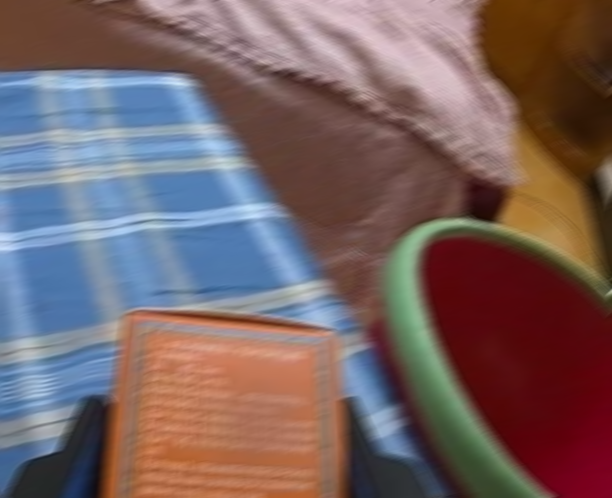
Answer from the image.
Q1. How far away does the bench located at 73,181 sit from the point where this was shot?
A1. 11.7in

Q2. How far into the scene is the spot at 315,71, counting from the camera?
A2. 29.1in

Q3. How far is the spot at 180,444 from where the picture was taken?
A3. 3.6in

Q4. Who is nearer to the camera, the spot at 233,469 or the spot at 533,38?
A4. the spot at 233,469

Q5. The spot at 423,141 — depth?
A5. 29.4in

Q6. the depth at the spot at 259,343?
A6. 4.2in

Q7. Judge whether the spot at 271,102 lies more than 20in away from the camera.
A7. yes

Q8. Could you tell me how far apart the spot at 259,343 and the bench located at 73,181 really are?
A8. 9.2in

